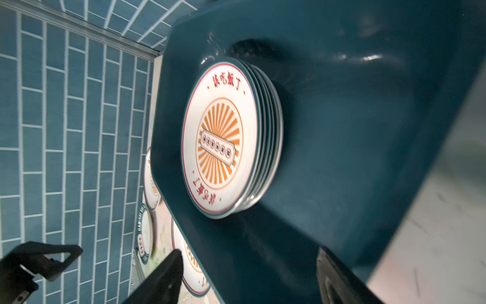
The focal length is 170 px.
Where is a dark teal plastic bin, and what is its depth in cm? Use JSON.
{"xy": [372, 68], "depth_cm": 13.3}
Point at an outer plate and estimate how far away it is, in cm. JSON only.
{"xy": [221, 110], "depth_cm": 21.3}
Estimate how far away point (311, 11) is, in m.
0.124
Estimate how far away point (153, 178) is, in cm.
31.1
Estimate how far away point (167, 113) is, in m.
0.320
